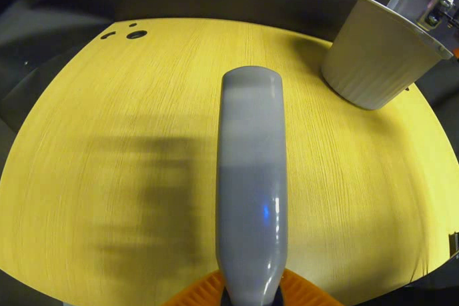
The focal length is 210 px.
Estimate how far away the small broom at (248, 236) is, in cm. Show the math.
True span ≈ 3.8 cm
Edge pixels: (216, 236), (287, 236)
Span in pixels = 287 - 216 = 71 px
Distance = focal length · true span / span in pixels = 210 · 3.8 / 71 = 11.2 cm
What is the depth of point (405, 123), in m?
0.422
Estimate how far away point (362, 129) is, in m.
0.364
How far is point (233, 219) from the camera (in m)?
0.107
